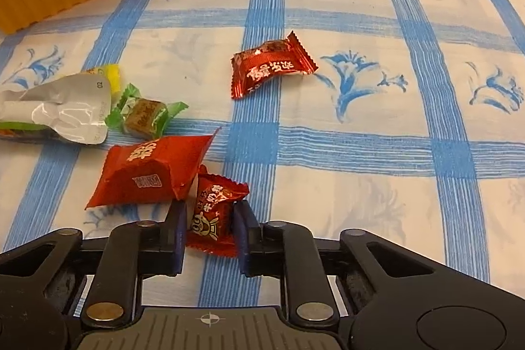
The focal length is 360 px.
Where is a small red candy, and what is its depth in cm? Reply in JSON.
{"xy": [158, 170], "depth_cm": 16.6}
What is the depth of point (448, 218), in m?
0.153
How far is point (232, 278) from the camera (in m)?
0.156
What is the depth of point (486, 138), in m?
0.174
